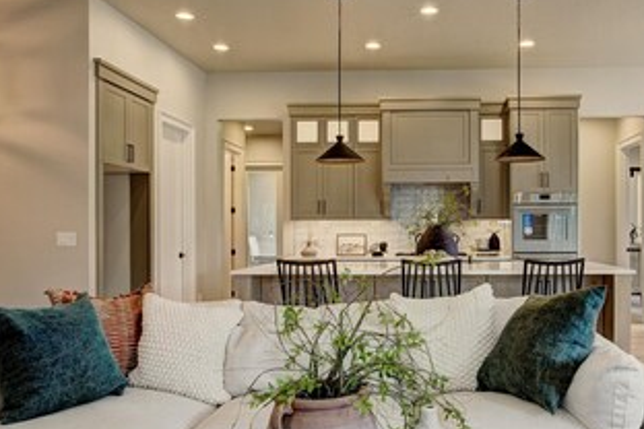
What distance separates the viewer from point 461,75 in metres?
7.06

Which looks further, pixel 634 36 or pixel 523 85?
pixel 523 85

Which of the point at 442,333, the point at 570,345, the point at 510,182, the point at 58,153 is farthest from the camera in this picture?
the point at 510,182

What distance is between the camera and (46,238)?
16.8 feet

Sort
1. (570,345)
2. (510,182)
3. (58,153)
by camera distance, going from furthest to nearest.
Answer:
(510,182) > (58,153) > (570,345)

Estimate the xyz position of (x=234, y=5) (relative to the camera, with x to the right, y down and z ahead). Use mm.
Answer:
(-700, -1757, 5289)

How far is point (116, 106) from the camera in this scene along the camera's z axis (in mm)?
5489

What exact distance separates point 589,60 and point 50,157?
217 inches

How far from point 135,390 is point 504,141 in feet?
17.3

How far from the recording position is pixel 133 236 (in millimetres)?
6247

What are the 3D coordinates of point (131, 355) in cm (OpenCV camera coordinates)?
(-80, 61, 270)

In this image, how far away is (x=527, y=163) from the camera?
6.52 m

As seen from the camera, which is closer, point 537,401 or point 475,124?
point 537,401

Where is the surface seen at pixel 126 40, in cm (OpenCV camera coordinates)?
(-169, -155, 574)

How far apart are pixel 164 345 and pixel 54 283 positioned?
9.32 feet

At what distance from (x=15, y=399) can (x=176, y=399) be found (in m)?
0.55

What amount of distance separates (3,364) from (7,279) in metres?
3.22

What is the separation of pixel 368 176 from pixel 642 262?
3473 mm

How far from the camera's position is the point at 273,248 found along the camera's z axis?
10.3m

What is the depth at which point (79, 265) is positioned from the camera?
5049 millimetres

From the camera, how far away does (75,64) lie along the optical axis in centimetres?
512

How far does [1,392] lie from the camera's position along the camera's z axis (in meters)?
2.27
